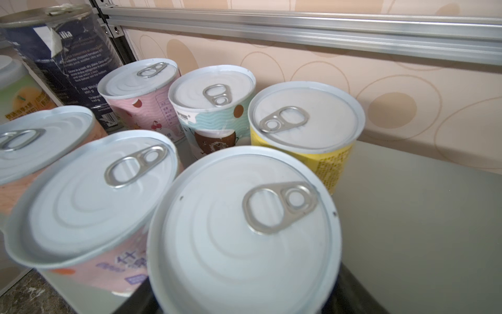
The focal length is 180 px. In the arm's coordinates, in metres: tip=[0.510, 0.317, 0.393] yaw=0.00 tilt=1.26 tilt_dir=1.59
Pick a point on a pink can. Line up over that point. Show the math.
Pink can: at (75, 229)
Where the gripper would land: (249, 255)
Error right in the image ≈ -0.070 m
Error up in the image ≈ 0.000 m
Image right, in the arm's axes = (cos(yaw), sin(yaw)) = (cos(0.00), sin(0.00)) = (1.000, 0.000)
Image up, in the arm's axes = (-sin(yaw), cos(yaw)) = (0.000, 1.000)
Move = error right × image right + error up × image up = -0.070 × (1.000, 0.000) + 0.000 × (0.000, 1.000) = (-0.070, 0.000) m
Target = tip + move = (0.510, 0.317) + (-0.070, 0.000) = (0.440, 0.317) m
Distance to move = √((-0.070)² + 0.000²) = 0.070 m
Lined up already (within 0.02 m)? 0.070 ≥ 0.02, so no
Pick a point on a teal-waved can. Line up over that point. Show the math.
Teal-waved can: at (211, 94)
Where the gripper would land: (249, 255)
Error right in the image ≈ -0.027 m
Error up in the image ≈ 0.103 m
Image right, in the arm's axes = (cos(yaw), sin(yaw)) = (cos(0.00), sin(0.00)) = (1.000, 0.000)
Image up, in the arm's axes = (-sin(yaw), cos(yaw)) = (0.000, 1.000)
Move = error right × image right + error up × image up = -0.027 × (1.000, 0.000) + 0.103 × (0.000, 1.000) = (-0.027, 0.103) m
Target = tip + move = (0.510, 0.317) + (-0.027, 0.103) = (0.483, 0.420) m
Distance to move = √((-0.027)² + 0.103²) = 0.106 m
Lined up already (within 0.02 m)? 0.106 ≥ 0.02, so no
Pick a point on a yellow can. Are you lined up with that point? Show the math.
Yellow can: at (307, 119)
Where the gripper would land: (249, 255)
Error right in the image ≈ 0.041 m
Error up in the image ≈ 0.063 m
Image right, in the arm's axes = (cos(yaw), sin(yaw)) = (cos(0.00), sin(0.00)) = (1.000, 0.000)
Image up, in the arm's axes = (-sin(yaw), cos(yaw)) = (0.000, 1.000)
Move = error right × image right + error up × image up = 0.041 × (1.000, 0.000) + 0.063 × (0.000, 1.000) = (0.041, 0.063) m
Target = tip + move = (0.510, 0.317) + (0.041, 0.063) = (0.551, 0.380) m
Distance to move = √(0.041² + 0.063²) = 0.075 m
Lined up (within 0.02 m)? 0.075 ≥ 0.02, so no
